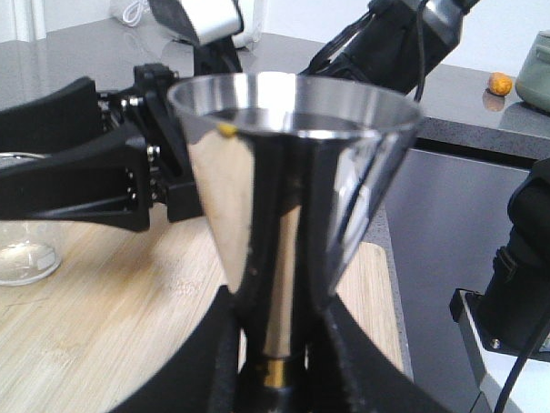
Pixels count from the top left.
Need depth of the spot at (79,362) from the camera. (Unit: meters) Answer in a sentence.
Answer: In this image, the depth of the spot at (79,362) is roughly 0.217 meters.
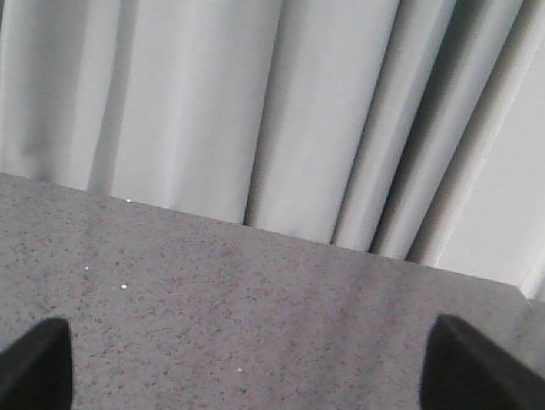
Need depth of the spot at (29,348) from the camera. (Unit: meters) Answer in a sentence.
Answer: In this image, the depth of the spot at (29,348) is roughly 0.097 meters.
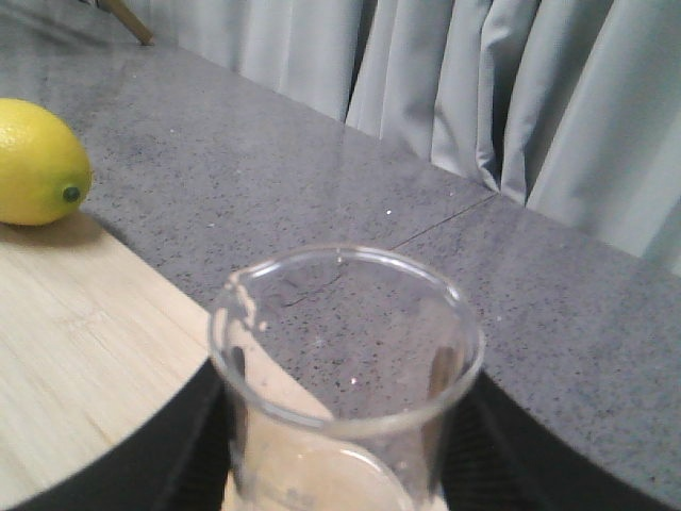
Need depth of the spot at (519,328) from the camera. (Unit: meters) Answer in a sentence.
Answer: In this image, the depth of the spot at (519,328) is roughly 0.327 meters.
